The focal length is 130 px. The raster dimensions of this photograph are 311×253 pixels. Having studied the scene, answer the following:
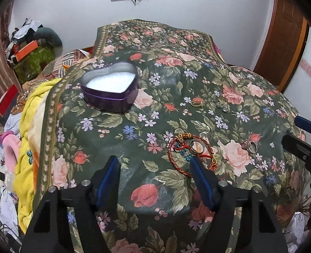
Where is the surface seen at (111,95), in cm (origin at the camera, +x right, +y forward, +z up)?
(-5.7, 15.4, 4.0)

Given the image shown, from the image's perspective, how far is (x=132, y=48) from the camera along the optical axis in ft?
1.62

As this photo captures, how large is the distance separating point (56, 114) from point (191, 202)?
0.799 ft

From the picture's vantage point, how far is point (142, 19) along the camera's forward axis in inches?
40.21

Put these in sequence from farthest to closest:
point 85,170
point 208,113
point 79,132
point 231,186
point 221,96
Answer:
point 221,96 > point 208,113 > point 79,132 > point 85,170 > point 231,186

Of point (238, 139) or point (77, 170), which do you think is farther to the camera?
point (238, 139)

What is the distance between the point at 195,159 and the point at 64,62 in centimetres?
105.0

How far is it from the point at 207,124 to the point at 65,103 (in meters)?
0.24

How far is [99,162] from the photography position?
0.411ft

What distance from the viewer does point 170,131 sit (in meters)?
0.16

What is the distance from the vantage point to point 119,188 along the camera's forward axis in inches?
4.42

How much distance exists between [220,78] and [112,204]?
303 mm

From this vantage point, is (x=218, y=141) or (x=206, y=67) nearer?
(x=218, y=141)

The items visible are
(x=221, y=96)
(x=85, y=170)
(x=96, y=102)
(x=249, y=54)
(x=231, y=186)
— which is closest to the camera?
(x=231, y=186)

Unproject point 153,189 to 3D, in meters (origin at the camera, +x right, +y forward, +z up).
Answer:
(-0.002, 0.116, -0.064)

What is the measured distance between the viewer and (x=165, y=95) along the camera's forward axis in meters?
0.21

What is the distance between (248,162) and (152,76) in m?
0.22

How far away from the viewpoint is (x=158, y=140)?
6.06 inches

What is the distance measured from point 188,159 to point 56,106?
245mm

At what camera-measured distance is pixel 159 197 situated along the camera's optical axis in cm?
11.2

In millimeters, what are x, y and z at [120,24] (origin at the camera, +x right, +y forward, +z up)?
(-194, 514, 567)

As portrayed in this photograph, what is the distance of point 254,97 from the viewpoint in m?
0.20

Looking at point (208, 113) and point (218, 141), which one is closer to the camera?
point (218, 141)
